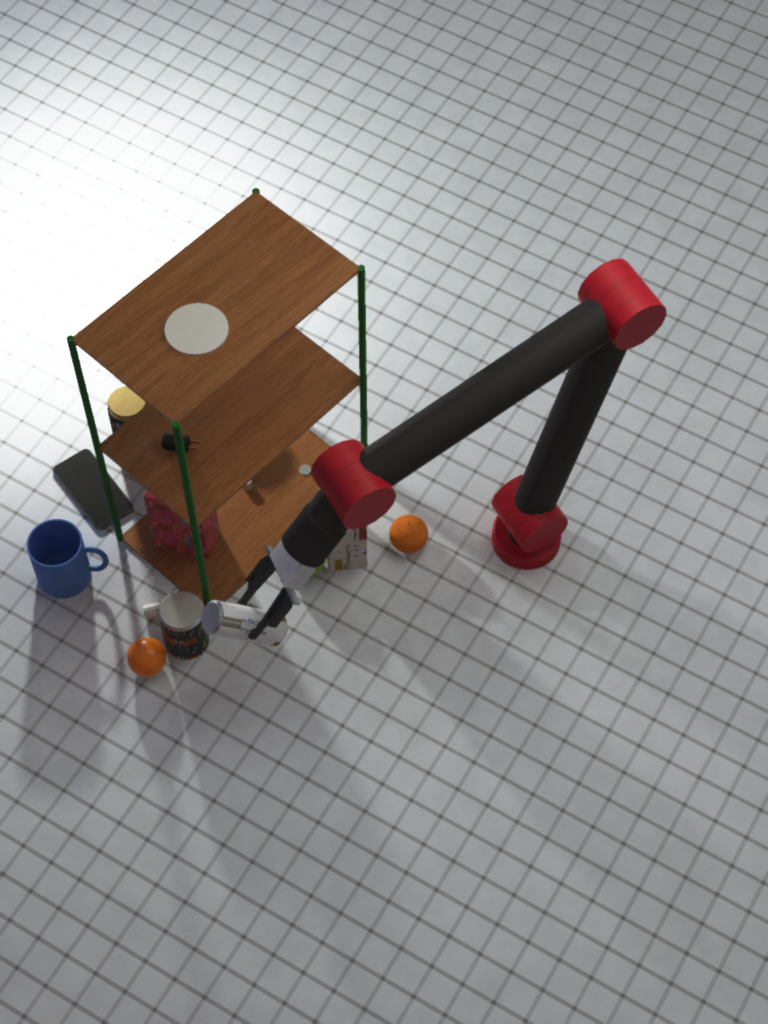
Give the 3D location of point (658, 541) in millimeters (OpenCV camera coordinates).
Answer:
(468, 50, 3067)

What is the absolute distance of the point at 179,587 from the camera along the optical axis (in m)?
3.013

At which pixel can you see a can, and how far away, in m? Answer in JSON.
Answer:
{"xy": [240, 623], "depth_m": 2.720}

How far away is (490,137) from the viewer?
3.541 meters

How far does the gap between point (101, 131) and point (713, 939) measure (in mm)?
1940

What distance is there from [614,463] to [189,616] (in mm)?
807

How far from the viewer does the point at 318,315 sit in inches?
130.53

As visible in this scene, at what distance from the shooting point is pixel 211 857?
109.30 inches

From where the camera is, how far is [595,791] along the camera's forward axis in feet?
9.292

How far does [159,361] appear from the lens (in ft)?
8.396

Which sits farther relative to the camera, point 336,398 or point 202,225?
point 202,225

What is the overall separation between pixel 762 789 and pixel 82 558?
1.157m

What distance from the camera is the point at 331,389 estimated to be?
287.8 cm

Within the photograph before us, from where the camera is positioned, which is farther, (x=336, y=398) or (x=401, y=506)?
(x=401, y=506)

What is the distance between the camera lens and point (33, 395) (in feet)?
10.575

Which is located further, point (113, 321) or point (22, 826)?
point (22, 826)

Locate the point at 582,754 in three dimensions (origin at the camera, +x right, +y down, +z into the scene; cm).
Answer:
(31.6, 38.6, 286.5)

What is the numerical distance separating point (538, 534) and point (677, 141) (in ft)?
3.333
